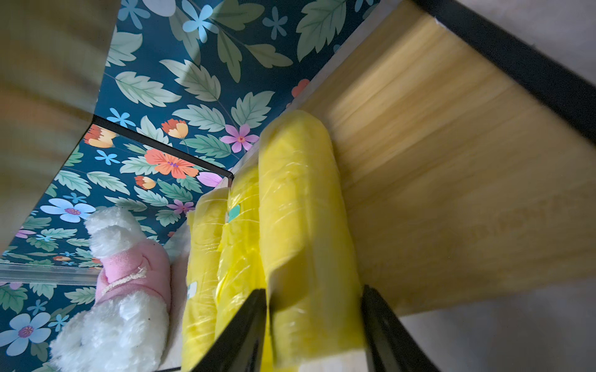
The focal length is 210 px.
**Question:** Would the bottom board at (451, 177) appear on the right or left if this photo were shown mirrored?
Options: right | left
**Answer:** left

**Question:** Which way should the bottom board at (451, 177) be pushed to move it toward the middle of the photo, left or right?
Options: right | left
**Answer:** left

